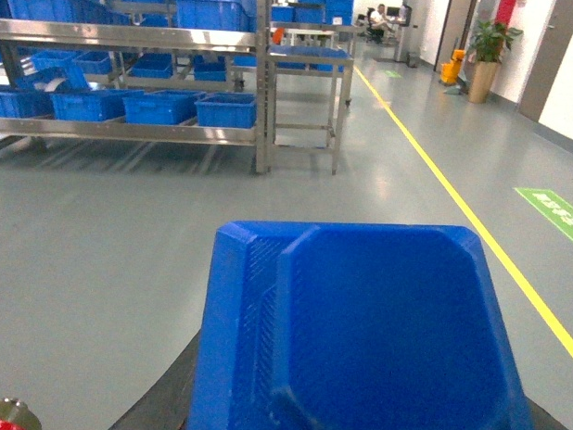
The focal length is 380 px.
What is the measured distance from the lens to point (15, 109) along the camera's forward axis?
229.4cm

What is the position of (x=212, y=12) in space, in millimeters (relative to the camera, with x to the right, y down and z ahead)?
(-388, -1074, 2015)

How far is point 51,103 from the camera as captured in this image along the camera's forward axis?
2513 millimetres

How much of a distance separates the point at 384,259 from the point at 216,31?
2249 millimetres

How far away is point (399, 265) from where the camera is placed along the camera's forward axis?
62 millimetres

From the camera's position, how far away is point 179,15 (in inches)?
79.42

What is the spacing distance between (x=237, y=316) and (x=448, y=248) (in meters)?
0.038

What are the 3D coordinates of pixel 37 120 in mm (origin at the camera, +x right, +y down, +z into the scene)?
(-1506, -576, 2317)

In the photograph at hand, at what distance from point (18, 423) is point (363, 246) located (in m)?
0.434

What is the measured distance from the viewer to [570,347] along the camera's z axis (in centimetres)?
134.6

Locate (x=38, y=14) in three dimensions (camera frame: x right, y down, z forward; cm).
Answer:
(-130.6, -106.0, 203.7)

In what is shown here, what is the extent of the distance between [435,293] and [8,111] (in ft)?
9.428

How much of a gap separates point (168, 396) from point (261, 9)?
91.82 inches

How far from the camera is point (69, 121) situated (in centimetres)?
231.9

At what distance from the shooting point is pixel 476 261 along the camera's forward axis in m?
0.061

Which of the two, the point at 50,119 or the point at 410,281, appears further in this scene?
the point at 50,119

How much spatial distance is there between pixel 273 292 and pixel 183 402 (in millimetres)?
26

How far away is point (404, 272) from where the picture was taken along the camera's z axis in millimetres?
62

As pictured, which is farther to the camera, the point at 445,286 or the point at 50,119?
the point at 50,119

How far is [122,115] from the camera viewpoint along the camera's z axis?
8.304 ft
